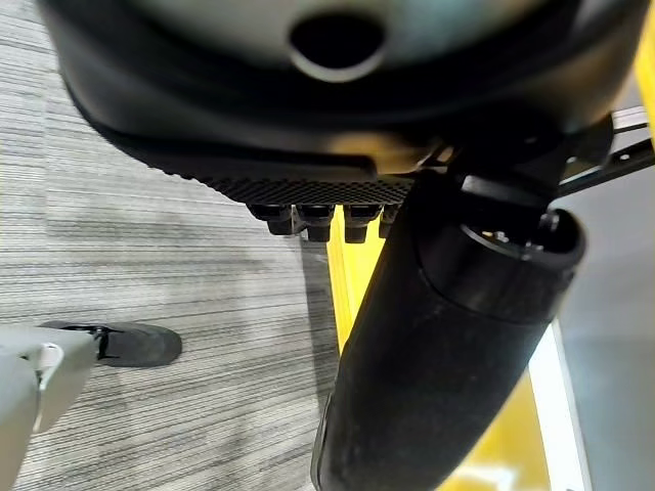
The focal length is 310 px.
> Does the camera see the point at column 124, row 191 from a shorter distance than the point at column 316, row 414?
yes
> I need to know: is the point at column 447, row 425 over 2 in from the camera?
yes
> Could you estimate how far the point at column 172, row 269 is from the camera (inches)? Roughly is fine.
21 in
> How far from the camera would you say the point at column 262, row 378 is (inches)? Roughly is fine.
23 in
